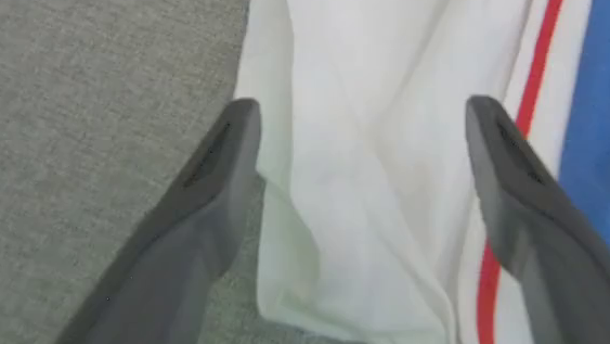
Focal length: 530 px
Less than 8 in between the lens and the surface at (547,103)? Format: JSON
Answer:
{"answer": true}
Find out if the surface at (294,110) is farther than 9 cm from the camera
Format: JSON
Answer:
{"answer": true}
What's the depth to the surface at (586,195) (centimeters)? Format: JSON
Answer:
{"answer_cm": 13.6}
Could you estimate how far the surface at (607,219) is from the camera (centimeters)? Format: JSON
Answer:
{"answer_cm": 13.0}
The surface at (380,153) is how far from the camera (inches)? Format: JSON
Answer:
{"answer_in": 5.5}
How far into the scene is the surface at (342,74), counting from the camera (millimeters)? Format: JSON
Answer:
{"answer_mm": 145}
